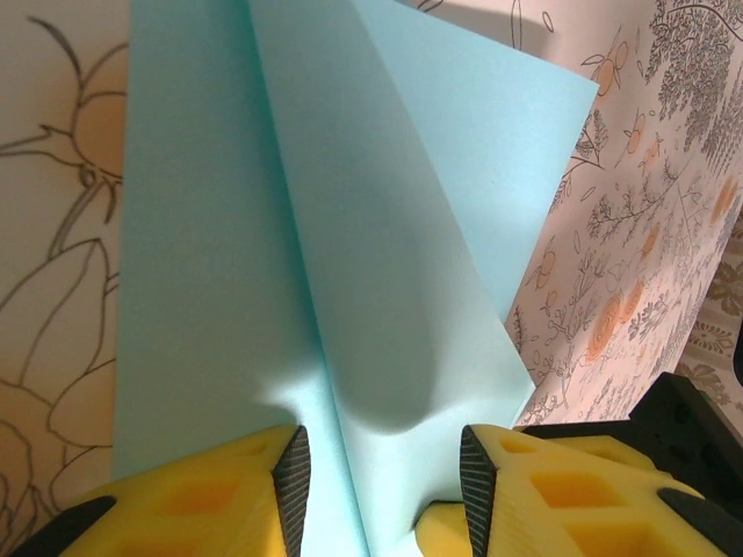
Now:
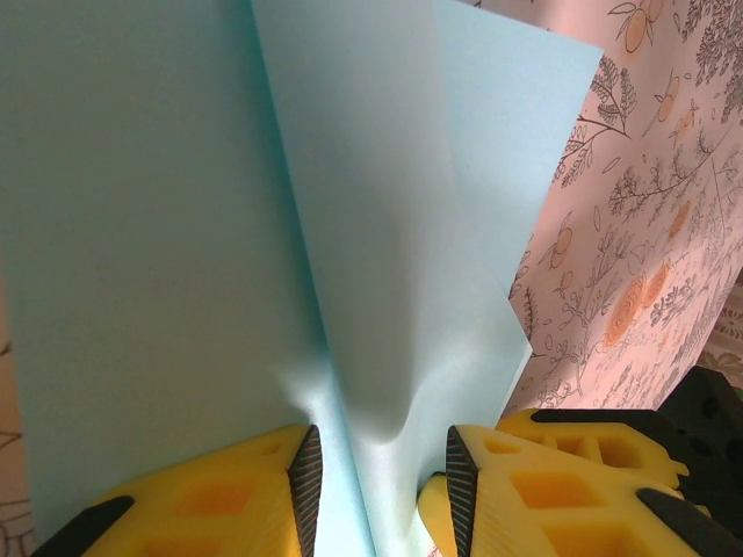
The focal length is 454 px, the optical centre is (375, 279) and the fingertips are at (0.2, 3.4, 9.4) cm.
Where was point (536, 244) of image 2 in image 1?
[529, 269]
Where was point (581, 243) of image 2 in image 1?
[563, 264]
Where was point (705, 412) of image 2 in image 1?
[677, 418]
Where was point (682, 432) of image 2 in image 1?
[659, 439]
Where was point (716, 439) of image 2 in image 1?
[691, 444]
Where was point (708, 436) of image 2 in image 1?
[684, 442]
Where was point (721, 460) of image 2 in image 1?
[699, 465]
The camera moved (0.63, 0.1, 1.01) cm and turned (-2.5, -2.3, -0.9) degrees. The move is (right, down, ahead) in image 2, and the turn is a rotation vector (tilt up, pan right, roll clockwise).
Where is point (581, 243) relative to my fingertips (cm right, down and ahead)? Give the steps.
In image 1: (563, 264)
Lens distortion: small
With the camera's turn undone = (563, 264) rotated by (2.5, 2.3, 0.9) degrees = (586, 247)
Disparity in x = 586 - 581 = 5 px, too small to triangulate
Depth ≈ 15.3 cm
Right of the camera = (x - centre x) × depth / focal length = (581 - 375) × 15.3 / 454 = 6.9 cm
Down from the camera = (y - centre y) × depth / focal length = (243 - 279) × 15.3 / 454 = -1.2 cm
Offset = (right, down, depth) - fingertips = (6.9, -1.2, 15.3) - (0.2, 3.4, 9.4) = (6.7, -4.6, 5.9) cm
If I closed now, would that point be between the fingertips? no
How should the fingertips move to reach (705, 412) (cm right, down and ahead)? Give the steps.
In image 1: (677, 418)
Lens distortion: small
With the camera's turn undone = (677, 418) rotated by (2.5, 2.3, 0.9) degrees = (698, 405)
Disparity in x = 698 - 705 = -7 px, too small to triangulate
Depth ≈ 13.6 cm
Right of the camera ≈ 10.0 cm
Down from the camera ≈ 4.1 cm
Offset = (right, down, depth) - fingertips = (10.0, 4.1, 13.6) - (0.2, 3.4, 9.4) = (9.8, 0.7, 4.2) cm
If I closed now, would that point be between the fingertips? no
